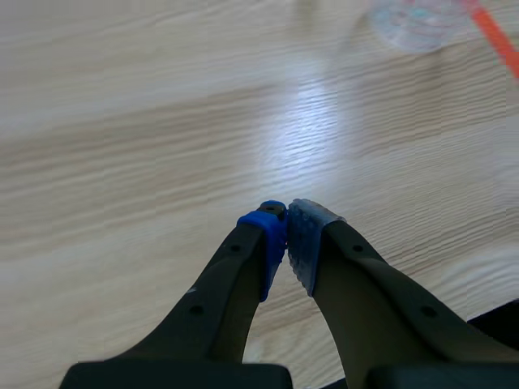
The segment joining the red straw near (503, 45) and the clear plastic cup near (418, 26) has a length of 0.081 m.
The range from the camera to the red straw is 0.288 m.
